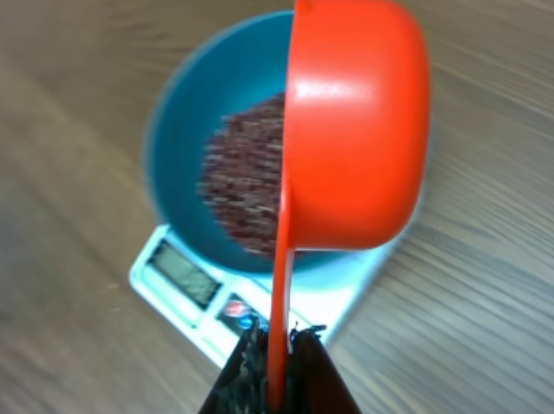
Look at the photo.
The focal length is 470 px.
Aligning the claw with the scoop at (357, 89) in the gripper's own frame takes 0.5 in right and 1.9 in up.
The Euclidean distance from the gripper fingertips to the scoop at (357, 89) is 2.2 in.
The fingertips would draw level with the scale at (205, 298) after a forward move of 7.9 in.
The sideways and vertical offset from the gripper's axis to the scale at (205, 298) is 2.5 in left and 5.8 in down.
